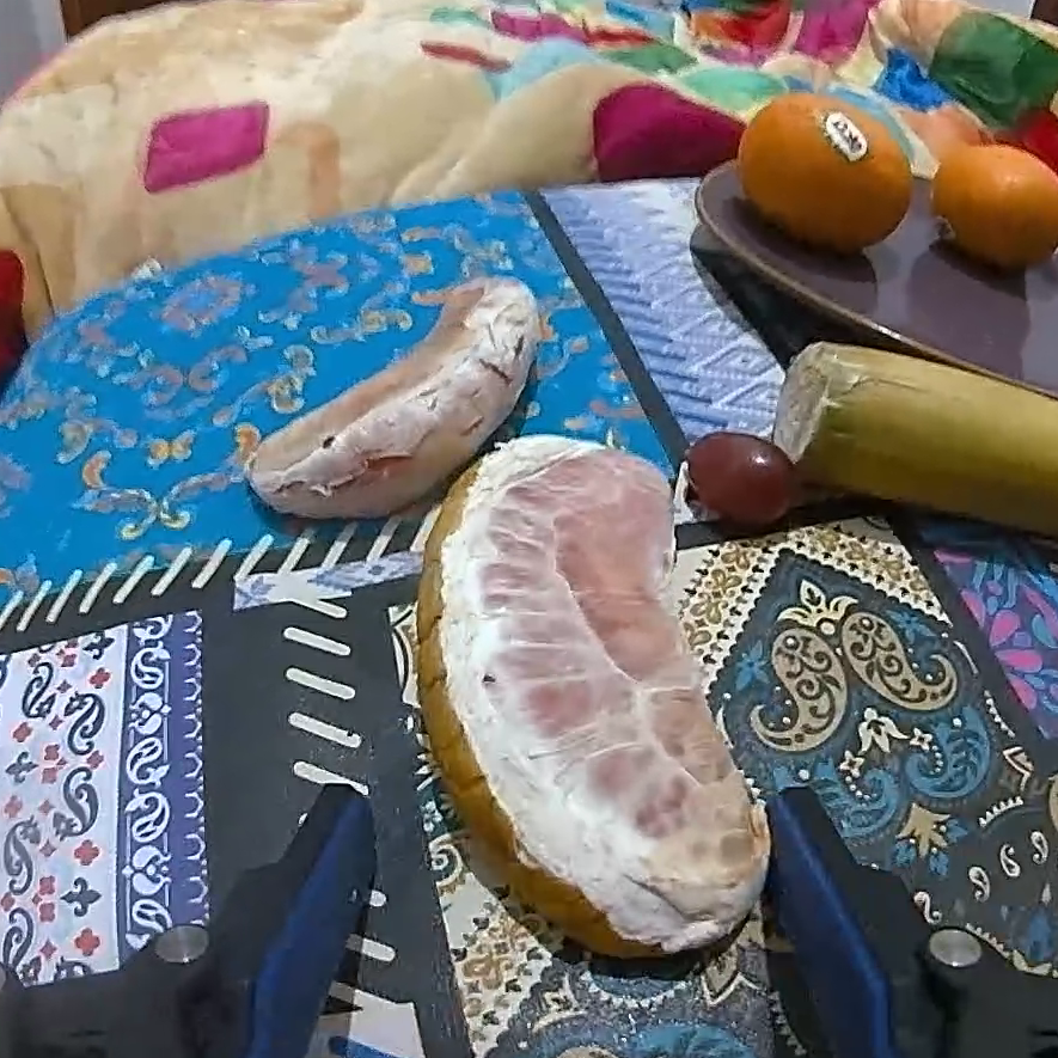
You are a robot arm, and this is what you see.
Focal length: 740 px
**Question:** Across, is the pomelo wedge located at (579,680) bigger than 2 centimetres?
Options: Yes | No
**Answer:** Yes

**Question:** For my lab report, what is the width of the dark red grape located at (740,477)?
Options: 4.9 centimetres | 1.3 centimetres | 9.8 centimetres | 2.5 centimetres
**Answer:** 2.5 centimetres

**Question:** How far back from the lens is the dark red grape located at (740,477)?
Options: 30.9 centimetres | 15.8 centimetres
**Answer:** 15.8 centimetres

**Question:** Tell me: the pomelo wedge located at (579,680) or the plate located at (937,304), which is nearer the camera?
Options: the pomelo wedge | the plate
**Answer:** the pomelo wedge

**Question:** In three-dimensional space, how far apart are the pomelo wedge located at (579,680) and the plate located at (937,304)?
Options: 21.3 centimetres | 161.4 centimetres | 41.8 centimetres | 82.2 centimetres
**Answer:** 21.3 centimetres

